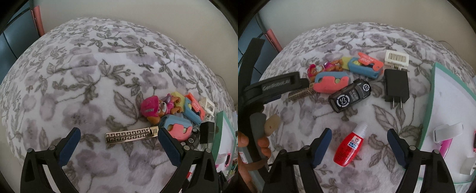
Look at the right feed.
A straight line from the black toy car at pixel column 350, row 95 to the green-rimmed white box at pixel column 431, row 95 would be 14.0cm long.
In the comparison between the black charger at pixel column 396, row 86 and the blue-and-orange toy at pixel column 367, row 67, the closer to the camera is the black charger.
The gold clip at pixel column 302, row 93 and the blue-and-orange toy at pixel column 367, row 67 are 14.7cm apart.
